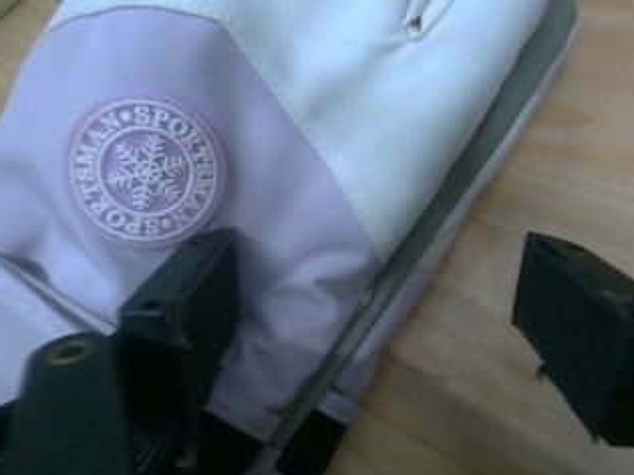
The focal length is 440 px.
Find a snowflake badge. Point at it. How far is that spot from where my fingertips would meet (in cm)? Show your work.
Where the fingertips would meet: pixel (367, 274), depth ≈ 11.2 cm
Snowflake badge: pixel (145, 172), depth ≈ 10.3 cm
Forward = object depth - fingertip depth = 10.3 - 11.2 = -0.9 cm
Right of the fingertips ≈ -5.3 cm
Down from the fingertips ≈ -2.5 cm
Distance = sqrt(forward^2 + right^2 + down^2) = sqrt((-0.9)^2 + (-5.3)^2 + (-2.5)^2) = 5.9 cm
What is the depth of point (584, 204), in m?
0.127
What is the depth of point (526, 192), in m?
0.132
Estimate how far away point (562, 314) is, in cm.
7.9
